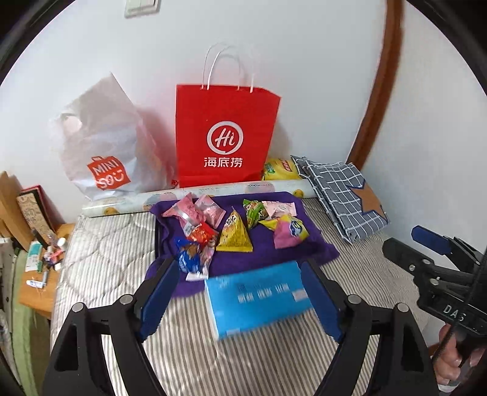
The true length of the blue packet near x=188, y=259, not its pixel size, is 56 millimeters.
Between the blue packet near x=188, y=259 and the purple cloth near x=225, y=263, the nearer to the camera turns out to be the blue packet.
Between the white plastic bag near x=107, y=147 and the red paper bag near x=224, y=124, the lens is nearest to the white plastic bag.
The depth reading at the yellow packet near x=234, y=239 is 355 millimeters.
